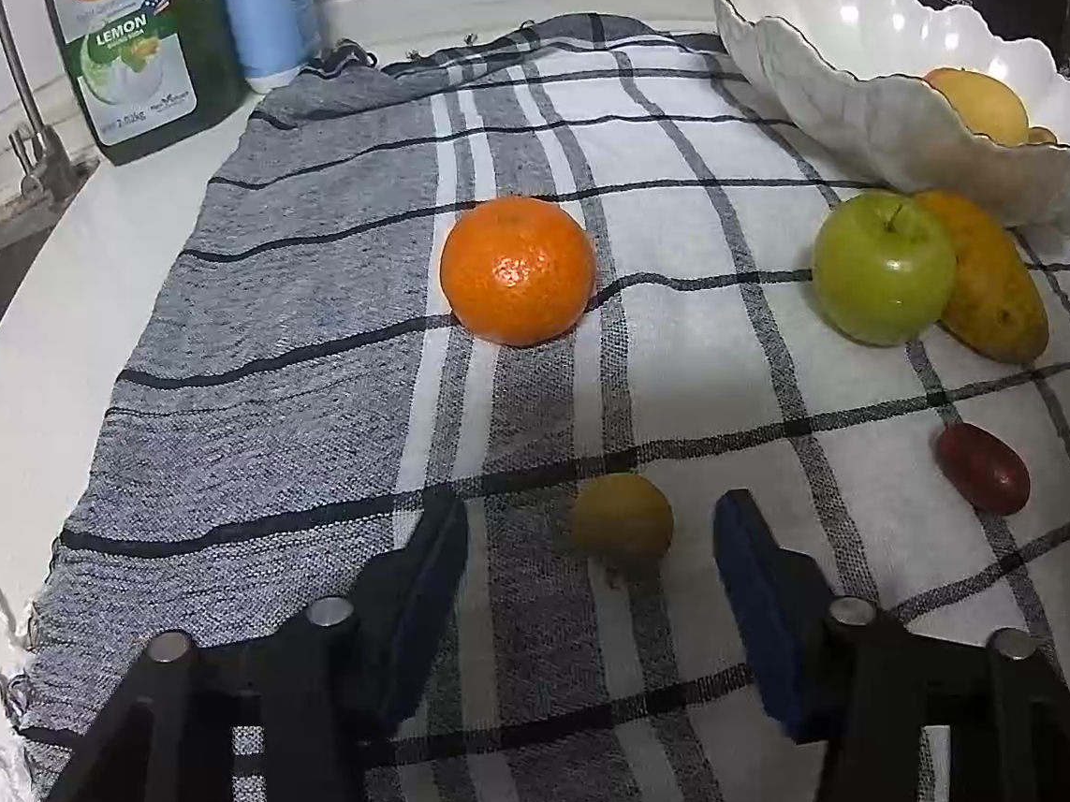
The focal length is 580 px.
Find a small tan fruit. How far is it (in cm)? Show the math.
Location: (622, 526)
Opposite edges: (569, 526), (673, 526)
Size in the image = 673 - 569 = 104 px
Actual size ~ 2.3 cm
Distance = focal length * actual size / size in the image = 580 * 2.3 / 104 = 12.8 cm
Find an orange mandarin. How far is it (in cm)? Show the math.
Location: (520, 269)
Opposite edges: (440, 257), (593, 285)
Size in the image = sqrt((593 - 440)**2 + (285 - 257)**2) = 156 px
Actual size ~ 4.5 cm
Distance = focal length * actual size / size in the image = 580 * 4.5 / 156 = 16.7 cm
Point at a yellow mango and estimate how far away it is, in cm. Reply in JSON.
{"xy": [994, 289], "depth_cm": 15.9}
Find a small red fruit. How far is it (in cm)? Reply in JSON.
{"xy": [982, 467], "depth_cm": 13.1}
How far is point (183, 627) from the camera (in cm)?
10.9
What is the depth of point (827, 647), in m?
0.066
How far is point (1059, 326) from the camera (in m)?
0.187
